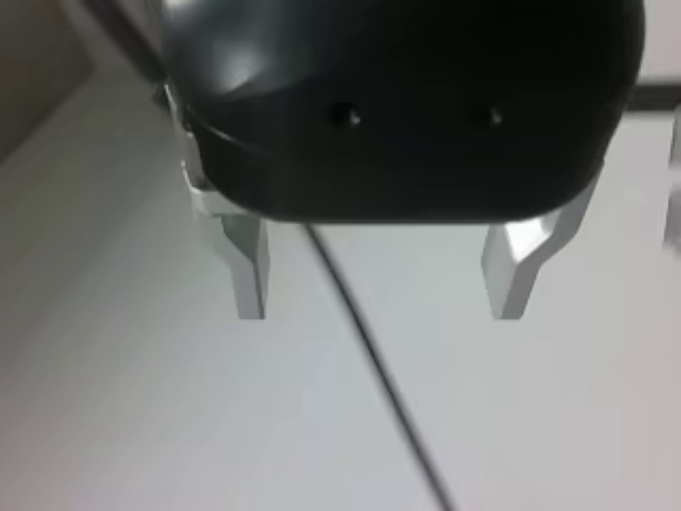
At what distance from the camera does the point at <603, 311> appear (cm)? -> Roughly 40.6 centimeters.
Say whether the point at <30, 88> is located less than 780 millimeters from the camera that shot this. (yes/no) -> no
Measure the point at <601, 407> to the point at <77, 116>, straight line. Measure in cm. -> Approximately 144.8 centimeters.
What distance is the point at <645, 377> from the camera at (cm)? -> It's 36.4 centimeters away.
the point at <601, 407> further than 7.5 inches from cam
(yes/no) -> yes
